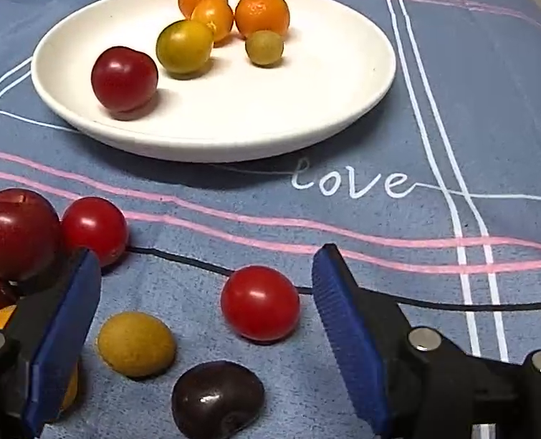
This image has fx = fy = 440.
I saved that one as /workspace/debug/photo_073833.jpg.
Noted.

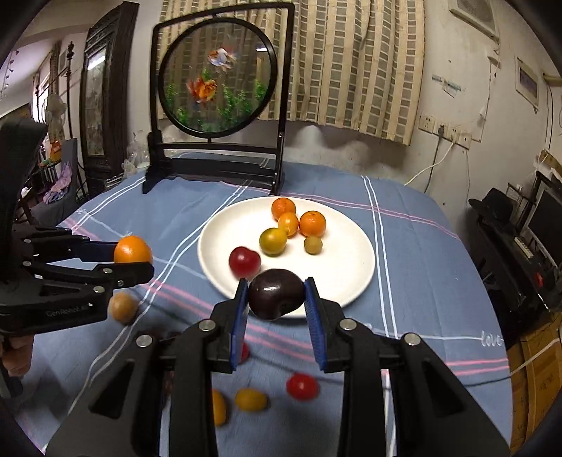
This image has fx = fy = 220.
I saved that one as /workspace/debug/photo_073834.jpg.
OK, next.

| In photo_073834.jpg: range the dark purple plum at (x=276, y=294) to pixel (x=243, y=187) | 0.436m |
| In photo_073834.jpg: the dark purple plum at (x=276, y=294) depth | 0.106m |
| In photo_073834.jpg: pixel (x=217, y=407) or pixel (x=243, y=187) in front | Pixel (x=217, y=407) |
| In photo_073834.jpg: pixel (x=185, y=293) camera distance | 0.252m |
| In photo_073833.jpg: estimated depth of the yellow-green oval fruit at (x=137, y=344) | 0.148m |
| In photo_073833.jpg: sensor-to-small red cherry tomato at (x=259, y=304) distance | 0.161m |
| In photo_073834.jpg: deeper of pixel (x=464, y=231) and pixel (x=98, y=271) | Pixel (x=464, y=231) |
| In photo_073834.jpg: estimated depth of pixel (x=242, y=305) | 0.095m |
